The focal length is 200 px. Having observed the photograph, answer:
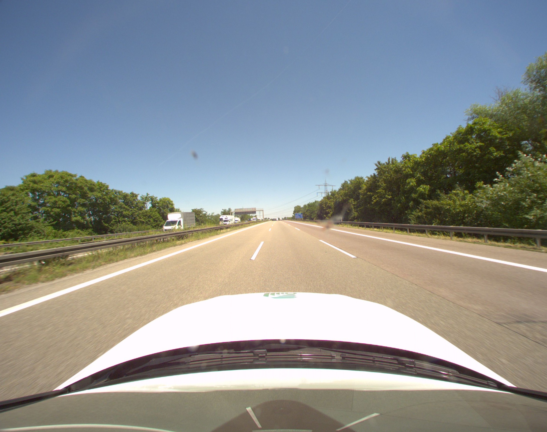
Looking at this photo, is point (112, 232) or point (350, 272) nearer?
point (350, 272)

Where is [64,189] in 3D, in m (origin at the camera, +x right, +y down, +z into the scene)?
(-30.19, -3.59, 29.02)

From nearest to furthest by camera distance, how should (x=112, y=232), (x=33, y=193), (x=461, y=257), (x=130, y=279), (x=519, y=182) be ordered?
(x=130, y=279) < (x=461, y=257) < (x=519, y=182) < (x=33, y=193) < (x=112, y=232)

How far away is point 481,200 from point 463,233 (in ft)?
7.43

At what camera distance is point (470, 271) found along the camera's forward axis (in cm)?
518

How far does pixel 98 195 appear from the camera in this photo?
3358cm

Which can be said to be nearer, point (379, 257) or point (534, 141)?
point (379, 257)

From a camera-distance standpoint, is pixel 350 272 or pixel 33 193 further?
pixel 33 193

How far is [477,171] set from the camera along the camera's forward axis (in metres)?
17.6

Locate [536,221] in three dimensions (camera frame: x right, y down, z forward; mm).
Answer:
(13338, 323, 10549)

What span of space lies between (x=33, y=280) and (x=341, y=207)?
43882mm

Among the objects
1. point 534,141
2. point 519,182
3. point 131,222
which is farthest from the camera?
point 131,222

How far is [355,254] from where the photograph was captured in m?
7.98

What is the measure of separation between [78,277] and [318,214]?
62862 millimetres

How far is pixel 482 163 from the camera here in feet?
52.6

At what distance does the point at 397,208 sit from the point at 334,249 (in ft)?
60.2

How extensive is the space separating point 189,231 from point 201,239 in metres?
1.49

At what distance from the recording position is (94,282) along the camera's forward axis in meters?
5.28

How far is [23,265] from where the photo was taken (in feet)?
20.1

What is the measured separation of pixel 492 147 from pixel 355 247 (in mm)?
16134

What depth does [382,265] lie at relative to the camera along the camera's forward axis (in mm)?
6065

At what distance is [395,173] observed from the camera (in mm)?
25308

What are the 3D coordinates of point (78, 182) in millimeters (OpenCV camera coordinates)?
(-30376, -4816, 31302)
